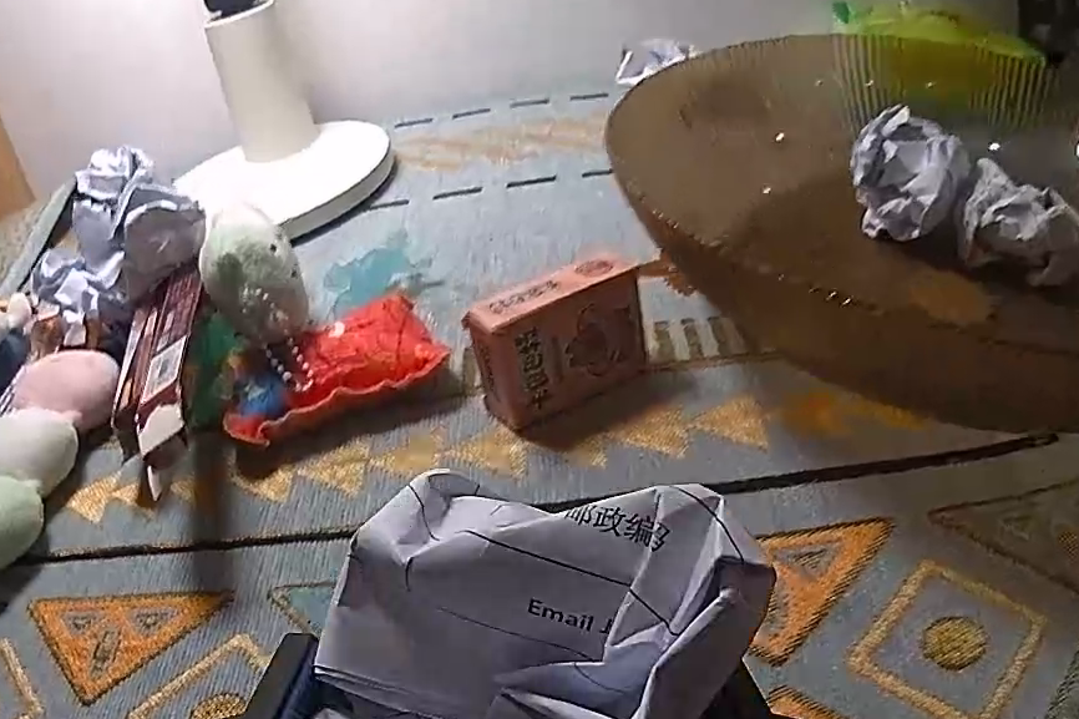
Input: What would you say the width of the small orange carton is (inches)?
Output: 2.3 in.
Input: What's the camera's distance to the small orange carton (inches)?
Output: 9.6 in.
